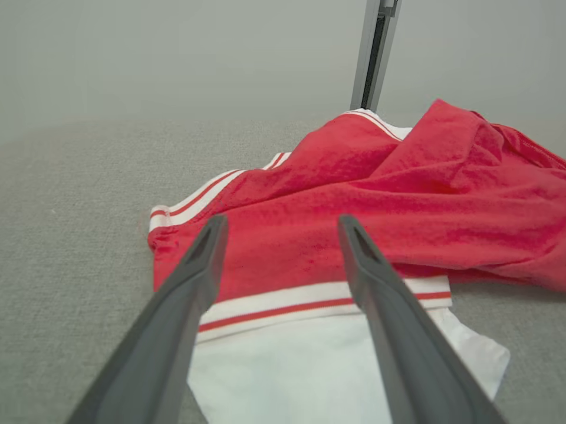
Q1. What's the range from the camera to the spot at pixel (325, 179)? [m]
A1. 0.223 metres.

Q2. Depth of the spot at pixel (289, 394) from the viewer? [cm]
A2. 14.2 centimetres.

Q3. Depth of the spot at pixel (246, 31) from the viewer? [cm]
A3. 60.6 centimetres.

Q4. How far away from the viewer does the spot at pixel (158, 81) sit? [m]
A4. 0.657 metres.

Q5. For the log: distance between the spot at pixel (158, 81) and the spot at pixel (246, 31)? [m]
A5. 0.233 metres.

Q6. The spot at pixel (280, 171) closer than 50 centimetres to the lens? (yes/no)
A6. Yes.

